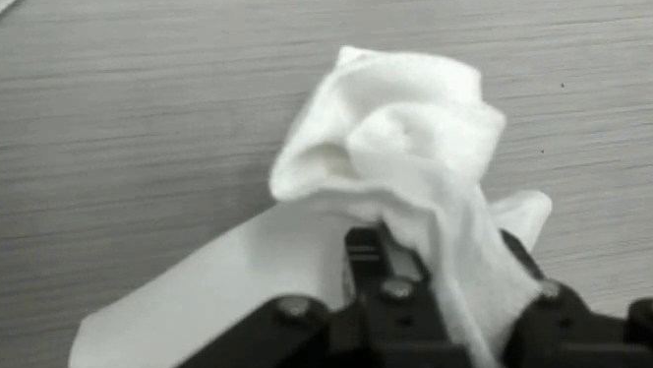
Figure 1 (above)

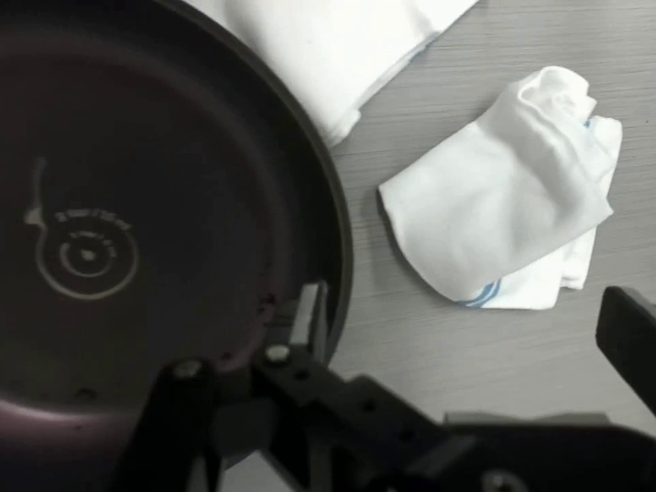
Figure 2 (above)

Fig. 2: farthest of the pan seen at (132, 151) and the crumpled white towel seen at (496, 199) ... crumpled white towel
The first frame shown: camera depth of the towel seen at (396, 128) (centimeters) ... 17.6
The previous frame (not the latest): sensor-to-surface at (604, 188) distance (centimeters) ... 31.5
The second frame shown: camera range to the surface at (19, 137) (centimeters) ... 29.5
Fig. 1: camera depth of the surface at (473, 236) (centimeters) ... 15.1
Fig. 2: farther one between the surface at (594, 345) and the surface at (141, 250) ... surface at (594, 345)
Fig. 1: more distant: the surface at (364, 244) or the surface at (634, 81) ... surface at (634, 81)
